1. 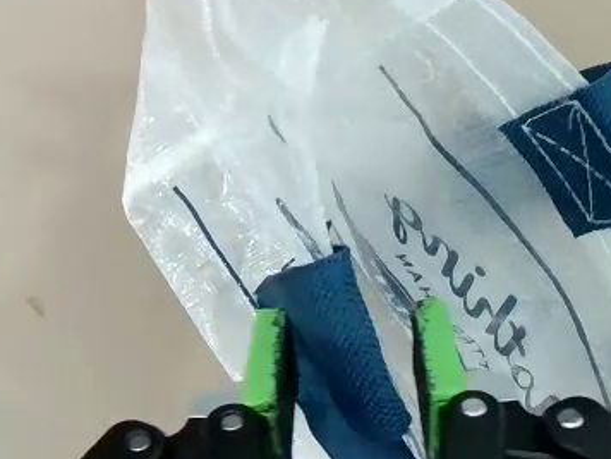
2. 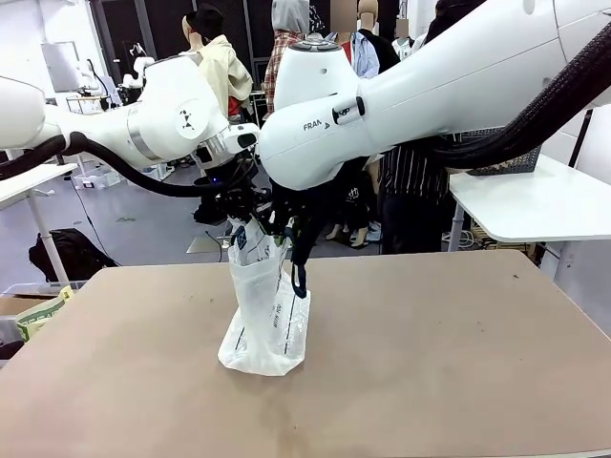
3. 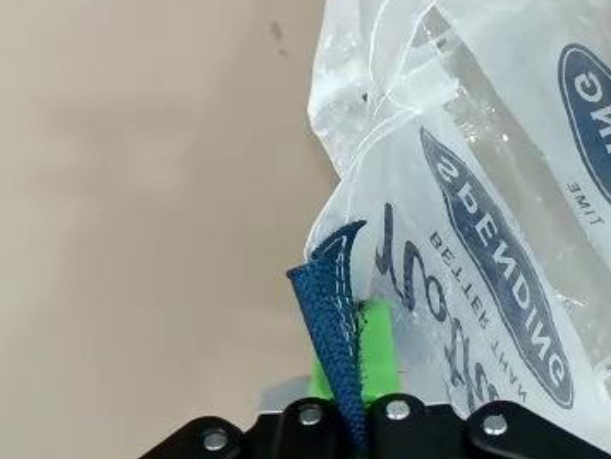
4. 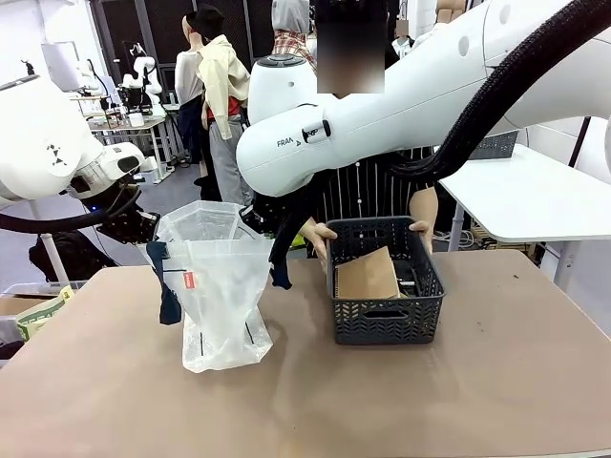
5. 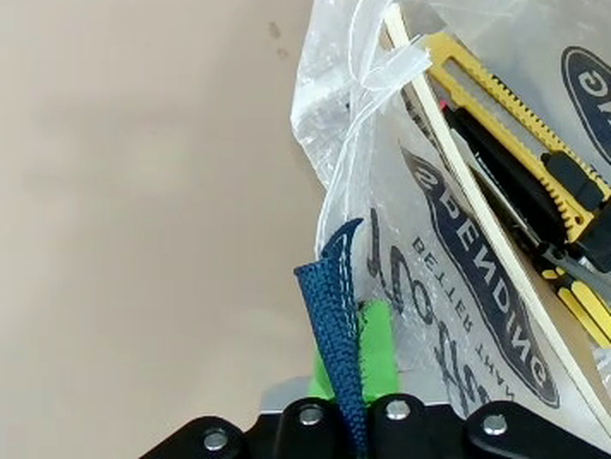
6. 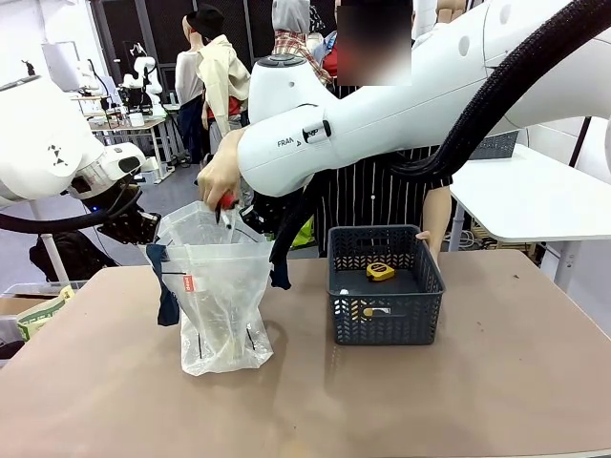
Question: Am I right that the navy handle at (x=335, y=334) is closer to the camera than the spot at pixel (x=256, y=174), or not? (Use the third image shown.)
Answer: yes

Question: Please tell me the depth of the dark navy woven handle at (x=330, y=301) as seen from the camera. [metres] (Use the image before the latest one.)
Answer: approx. 0.127 m

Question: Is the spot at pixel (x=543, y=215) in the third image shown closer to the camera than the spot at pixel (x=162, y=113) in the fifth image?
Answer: yes

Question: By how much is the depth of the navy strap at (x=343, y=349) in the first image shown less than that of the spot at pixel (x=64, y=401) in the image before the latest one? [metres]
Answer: 0.222 m

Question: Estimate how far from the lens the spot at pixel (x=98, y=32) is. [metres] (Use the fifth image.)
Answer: approx. 0.337 m

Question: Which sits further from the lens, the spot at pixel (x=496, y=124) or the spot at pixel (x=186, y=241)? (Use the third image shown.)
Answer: the spot at pixel (x=186, y=241)

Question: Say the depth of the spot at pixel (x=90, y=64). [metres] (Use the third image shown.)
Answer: approx. 0.339 m

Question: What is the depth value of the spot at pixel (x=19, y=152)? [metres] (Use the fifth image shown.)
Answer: approx. 0.344 m

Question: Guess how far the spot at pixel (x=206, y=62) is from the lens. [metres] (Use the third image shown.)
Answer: approx. 0.342 m

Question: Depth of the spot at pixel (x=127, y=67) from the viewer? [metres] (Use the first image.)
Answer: approx. 0.338 m

